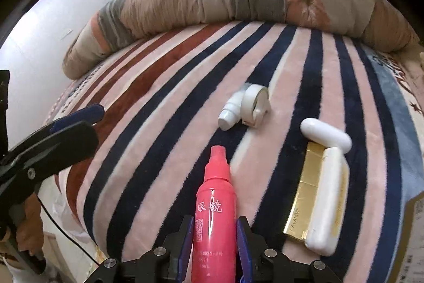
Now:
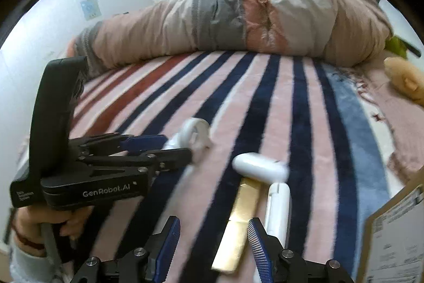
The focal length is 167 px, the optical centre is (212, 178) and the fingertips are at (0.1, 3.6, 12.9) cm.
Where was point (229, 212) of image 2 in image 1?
[298, 174]
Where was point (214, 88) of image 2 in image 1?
[262, 55]
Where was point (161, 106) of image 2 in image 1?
[208, 68]
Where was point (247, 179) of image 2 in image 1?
[313, 143]
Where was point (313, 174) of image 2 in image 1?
[366, 148]
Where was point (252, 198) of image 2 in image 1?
[318, 162]
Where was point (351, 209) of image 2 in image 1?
[396, 189]
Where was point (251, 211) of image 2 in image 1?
[317, 175]
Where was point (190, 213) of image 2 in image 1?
[254, 174]
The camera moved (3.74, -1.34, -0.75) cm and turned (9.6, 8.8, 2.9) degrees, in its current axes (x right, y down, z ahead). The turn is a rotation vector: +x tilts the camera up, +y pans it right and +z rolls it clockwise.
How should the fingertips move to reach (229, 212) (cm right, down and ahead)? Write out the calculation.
Match in image 1: (298, 174)
Lens distortion: too large to triangulate
Depth ~ 15.3 cm
Right of the camera = (x - centre x) * depth / focal length = (229 - 212) * 15.3 / 167 = 1.6 cm
Down from the camera = (y - centre y) * depth / focal length = (212 - 178) * 15.3 / 167 = 3.1 cm
From the fingertips = (right, down, depth) - fingertips = (1.6, 3.1, 15.3) - (0.1, 3.6, 12.9) = (1.5, -0.5, 2.4) cm
Between the fingers? no
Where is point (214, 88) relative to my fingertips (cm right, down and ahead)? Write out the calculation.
Match in image 1: (262, 55)
Lens distortion: too large to triangulate
Depth ~ 27.5 cm
Right of the camera ~ 0.4 cm
Down from the camera ~ -16.4 cm
From the fingertips = (right, down, depth) - fingertips = (0.4, -16.4, 27.5) - (0.1, 3.6, 12.9) = (0.3, -20.0, 14.6) cm
Between the fingers? no
